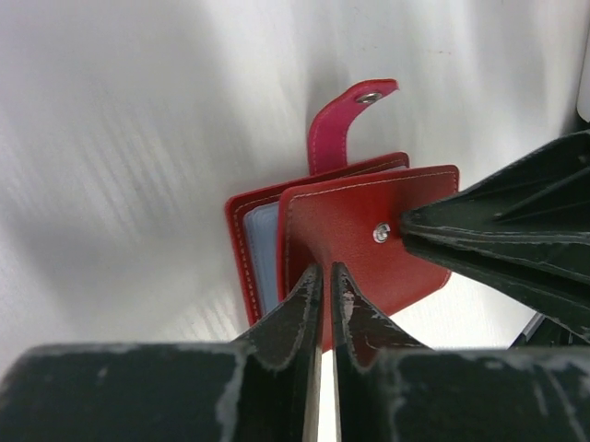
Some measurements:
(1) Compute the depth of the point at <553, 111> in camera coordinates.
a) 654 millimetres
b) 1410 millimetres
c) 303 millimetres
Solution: c)
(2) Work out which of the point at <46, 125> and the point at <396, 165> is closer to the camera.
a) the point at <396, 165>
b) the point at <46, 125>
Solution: b)
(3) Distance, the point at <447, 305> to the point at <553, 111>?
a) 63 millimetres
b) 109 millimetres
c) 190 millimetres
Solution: c)
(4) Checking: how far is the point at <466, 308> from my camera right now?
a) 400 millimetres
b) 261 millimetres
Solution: b)
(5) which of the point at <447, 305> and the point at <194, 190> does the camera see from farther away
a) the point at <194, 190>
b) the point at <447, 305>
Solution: b)
